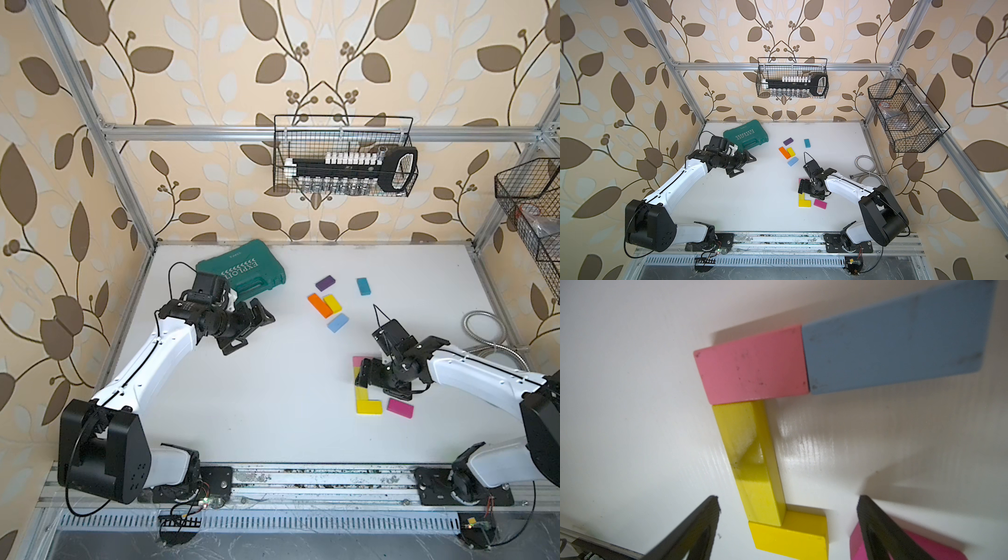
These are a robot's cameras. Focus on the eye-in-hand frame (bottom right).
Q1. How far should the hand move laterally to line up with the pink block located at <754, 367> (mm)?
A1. Left 16 millimetres.

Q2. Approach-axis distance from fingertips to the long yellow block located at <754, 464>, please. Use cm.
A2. 1.6 centimetres.

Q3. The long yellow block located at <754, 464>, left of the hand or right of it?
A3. Left.

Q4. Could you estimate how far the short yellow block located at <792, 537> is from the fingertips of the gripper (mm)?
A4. 35 millimetres.

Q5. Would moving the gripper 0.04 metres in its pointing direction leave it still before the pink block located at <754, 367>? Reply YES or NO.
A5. NO.

